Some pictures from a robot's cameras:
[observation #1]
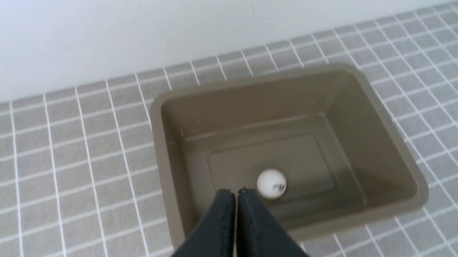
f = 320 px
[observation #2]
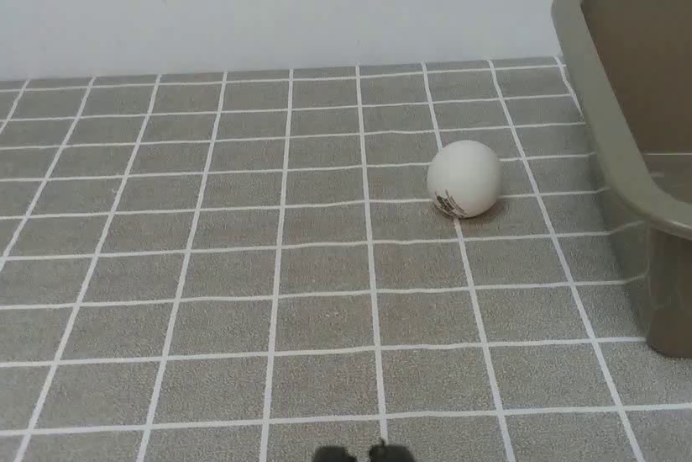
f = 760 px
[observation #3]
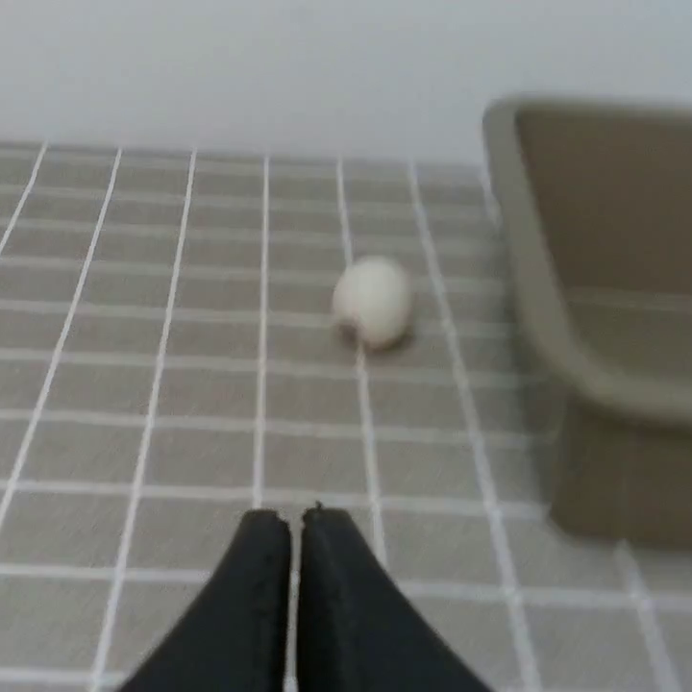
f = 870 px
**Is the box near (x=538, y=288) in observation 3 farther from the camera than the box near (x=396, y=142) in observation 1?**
no

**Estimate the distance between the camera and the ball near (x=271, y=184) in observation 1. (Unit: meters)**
0.450

